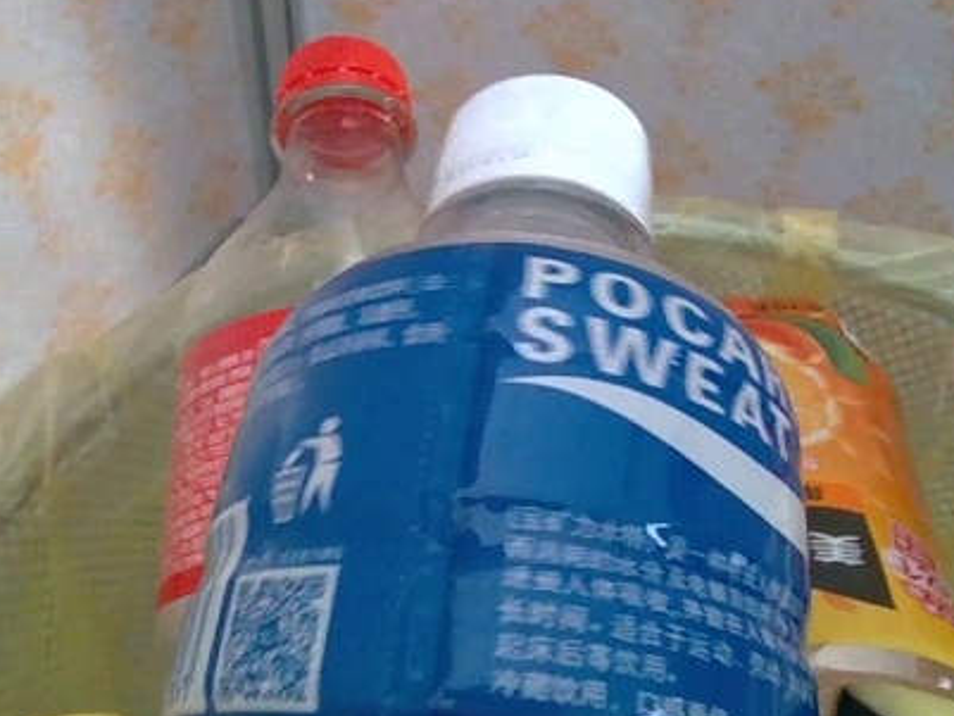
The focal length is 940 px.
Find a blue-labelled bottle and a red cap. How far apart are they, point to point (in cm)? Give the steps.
Blue-labelled bottle: pixel (488, 707), depth ≈ 6.8 cm
Red cap: pixel (336, 63), depth ≈ 20.3 cm
Difference across the image ≈ 9.8 cm
Depth difference = 20.3 − 6.8 = 13.5 cm
Total distance = √(difference across the image² + depth difference²) = √(9.8² + 13.5²) = 16.7 cm
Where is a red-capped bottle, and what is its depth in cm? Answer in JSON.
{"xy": [341, 205], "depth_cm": 20.5}
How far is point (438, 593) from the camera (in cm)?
7.3
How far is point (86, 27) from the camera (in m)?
0.476
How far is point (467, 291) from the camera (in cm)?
8.9
